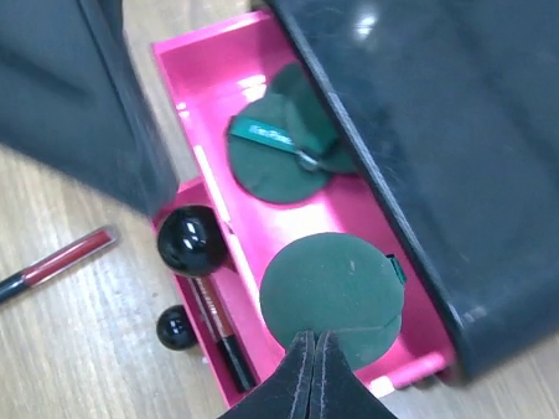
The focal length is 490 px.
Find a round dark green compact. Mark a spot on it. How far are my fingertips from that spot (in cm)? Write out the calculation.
Where the fingertips would meet: pixel (318, 344), depth ~ 14.9 cm
Round dark green compact: pixel (332, 296), depth ~ 14.1 cm
Ahead = object depth - fingertip depth = 14.1 - 14.9 = -0.8 cm
Right of the fingertips ~ 0.5 cm
Down from the fingertips ~ -1.5 cm
Straight-line distance = sqrt(ahead**2 + right**2 + down**2) = sqrt((-0.8)**2 + 0.5**2 + (-1.5)**2) = 1.8 cm
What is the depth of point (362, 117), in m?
0.183
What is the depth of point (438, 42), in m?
0.193
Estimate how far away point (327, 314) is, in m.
0.142
